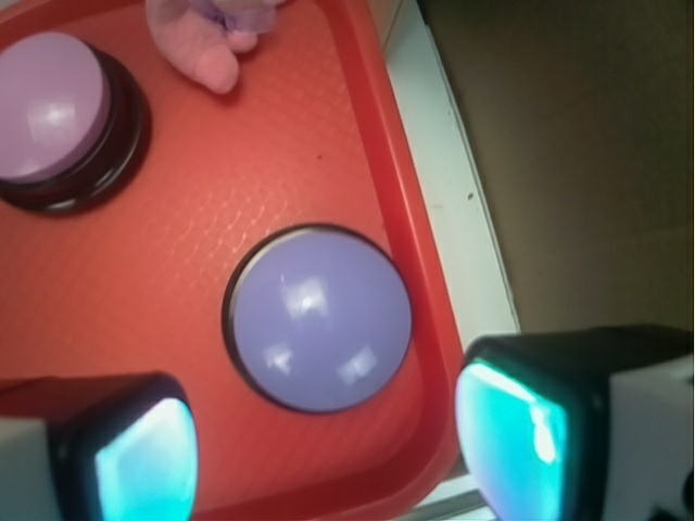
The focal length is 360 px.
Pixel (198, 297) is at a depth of 173 millimeters.
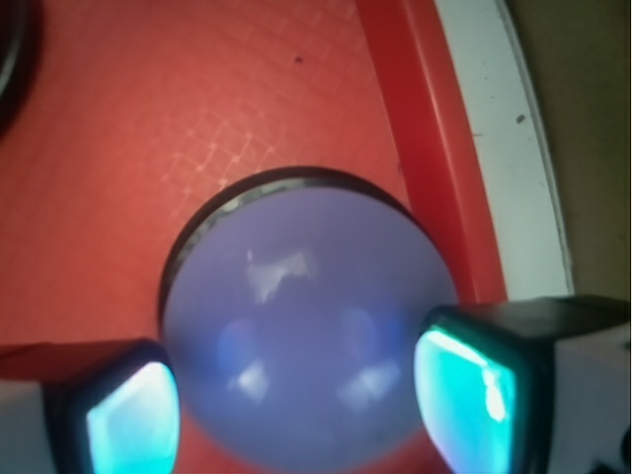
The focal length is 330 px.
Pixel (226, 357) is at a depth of 72 millimeters.
